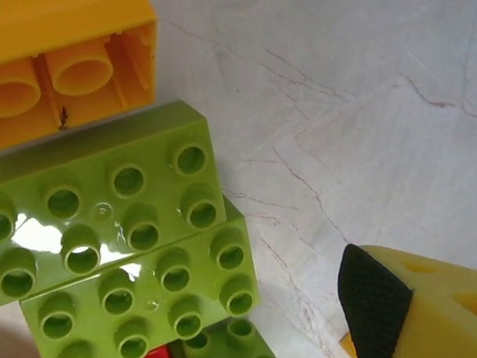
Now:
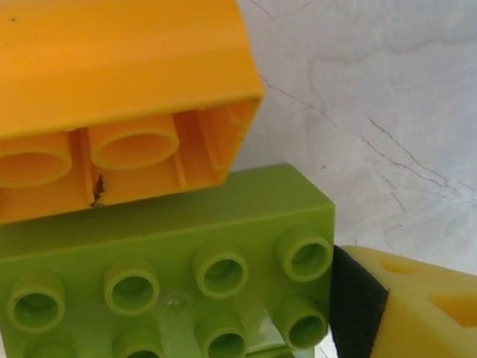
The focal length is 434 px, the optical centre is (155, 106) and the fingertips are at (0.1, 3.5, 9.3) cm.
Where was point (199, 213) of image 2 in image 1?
[131, 132]
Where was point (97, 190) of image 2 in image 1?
[62, 117]
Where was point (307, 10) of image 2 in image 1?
out of view
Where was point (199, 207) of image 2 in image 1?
[136, 127]
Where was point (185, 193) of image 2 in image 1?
[128, 112]
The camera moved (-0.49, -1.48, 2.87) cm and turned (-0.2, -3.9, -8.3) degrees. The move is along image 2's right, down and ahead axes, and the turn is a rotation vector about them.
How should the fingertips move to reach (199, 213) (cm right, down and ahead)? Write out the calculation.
Match in image 1: (131, 132)
Lens distortion: small
Corrected for the turn = (131, 132) rotated by (0.2, 3.9, 8.3) degrees = (157, 129)
Shift in y = 129 − 213 = -84 px
Pixels from centre = 129 − 106 = 23 px
Depth = (focal length × move down − pixels from centre × move ahead) / shift = (434 × (-1.48) − 23 × 2.87) / (-84) = (-642.32 − 66.01) / (-84) = -708.33 / (-84) = 8.4 cm
Right of the camera = (x − centre x) × depth / focal length = (199 − 155) × 8.4 / 434 = 0.9 cm
Down from the camera = (y − centre y) × depth / focal length = (213 − 106) × 8.4 / 434 = 2.1 cm
Offset = (right, down, depth) − fingertips = (0.9, 2.1, 8.4) − (0.1, 3.5, 9.3) = (0.8, -1.4, -0.9) cm
Between the fingers? maybe
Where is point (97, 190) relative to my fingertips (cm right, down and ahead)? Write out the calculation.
Match in image 1: (62, 117)
Lens distortion: small
Corrected for the turn = (62, 117) rotated by (0.2, 3.9, 8.3) degrees = (92, 104)
Shift in y = 104 − 190 = -86 px
Pixels from centre = 104 − 106 = -2 px
Depth = (focal length × move down − pixels from centre × move ahead) / shift = (434 × (-1.48) − (-2) × 2.87) / (-86) = (-642.32 − (-5.74)) / (-86) = -636.58 / (-86) = 7.4 cm
Right of the camera = (x − centre x) × depth / focal length = (97 − 155) × 7.4 / 434 = -1.0 cm
Down from the camera = (y − centre y) × depth / focal length = (190 − 106) × 7.4 / 434 = 1.4 cm
Offset = (right, down, depth) − fingertips = (-1.0, 1.4, 7.4) − (0.1, 3.5, 9.3) = (-1.1, -2.1, -1.9) cm
Between the fingers? no
